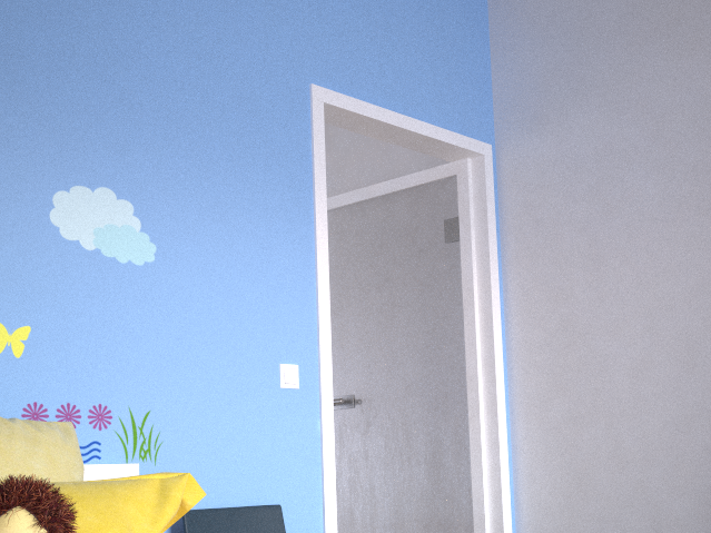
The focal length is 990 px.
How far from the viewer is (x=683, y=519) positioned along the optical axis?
345cm

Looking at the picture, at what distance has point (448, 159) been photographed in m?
4.25

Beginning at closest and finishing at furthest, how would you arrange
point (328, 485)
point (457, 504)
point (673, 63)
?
1. point (328, 485)
2. point (673, 63)
3. point (457, 504)

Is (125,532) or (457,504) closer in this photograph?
(125,532)

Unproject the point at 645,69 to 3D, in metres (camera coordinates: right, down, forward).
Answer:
(1.10, -0.74, 3.82)

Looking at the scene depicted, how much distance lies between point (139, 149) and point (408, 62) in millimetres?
1377

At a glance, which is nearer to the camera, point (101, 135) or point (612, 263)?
point (101, 135)

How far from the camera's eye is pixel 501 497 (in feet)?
12.8

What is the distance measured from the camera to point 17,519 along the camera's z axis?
65.5 inches

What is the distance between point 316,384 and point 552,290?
3.86 feet

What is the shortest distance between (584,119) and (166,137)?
1760 millimetres

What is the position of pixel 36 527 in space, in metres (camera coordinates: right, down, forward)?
(-0.55, 0.45, 1.67)

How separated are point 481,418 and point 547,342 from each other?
414mm

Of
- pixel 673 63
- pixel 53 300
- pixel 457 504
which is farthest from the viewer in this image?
pixel 457 504

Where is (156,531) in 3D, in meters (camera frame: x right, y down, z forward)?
(-0.41, 0.54, 1.99)

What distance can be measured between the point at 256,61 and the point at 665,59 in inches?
60.6

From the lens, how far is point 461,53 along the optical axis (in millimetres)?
4222

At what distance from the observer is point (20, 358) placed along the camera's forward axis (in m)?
2.59

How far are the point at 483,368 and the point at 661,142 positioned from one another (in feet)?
3.67

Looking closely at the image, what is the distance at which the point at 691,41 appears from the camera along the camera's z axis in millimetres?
3700

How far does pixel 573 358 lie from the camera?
3.87 meters

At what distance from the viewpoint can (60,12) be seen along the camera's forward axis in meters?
2.87

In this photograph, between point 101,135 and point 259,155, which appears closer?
point 101,135
